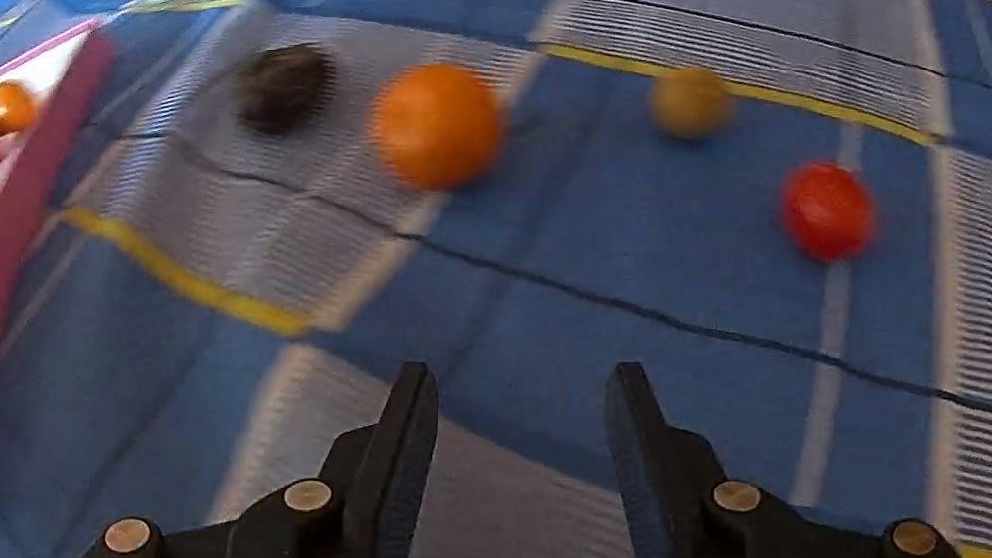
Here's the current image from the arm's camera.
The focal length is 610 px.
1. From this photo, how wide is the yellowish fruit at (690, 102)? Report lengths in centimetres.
2.8 centimetres
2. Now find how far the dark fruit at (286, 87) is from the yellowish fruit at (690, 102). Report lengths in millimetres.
148 millimetres
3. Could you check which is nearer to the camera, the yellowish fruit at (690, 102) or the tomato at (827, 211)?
the tomato
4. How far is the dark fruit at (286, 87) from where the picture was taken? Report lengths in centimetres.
21.7 centimetres
